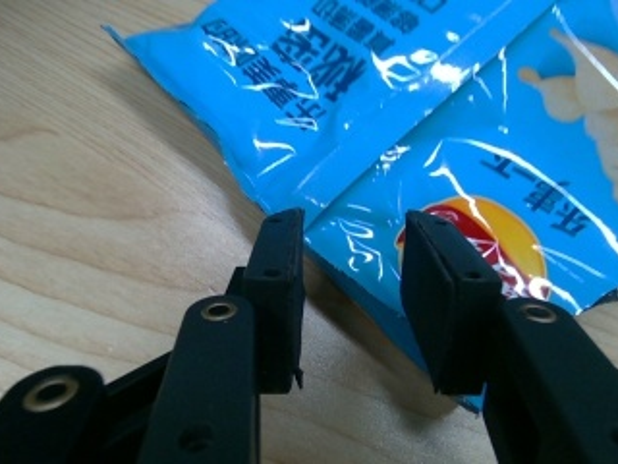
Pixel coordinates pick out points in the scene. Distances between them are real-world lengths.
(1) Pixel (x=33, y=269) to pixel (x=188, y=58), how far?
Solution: 76 millimeters
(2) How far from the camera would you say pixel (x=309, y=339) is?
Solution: 115 millimeters
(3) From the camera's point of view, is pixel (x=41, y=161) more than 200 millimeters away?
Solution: no
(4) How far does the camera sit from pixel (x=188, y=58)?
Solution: 131 millimeters
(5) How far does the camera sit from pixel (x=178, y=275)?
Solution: 119 millimeters
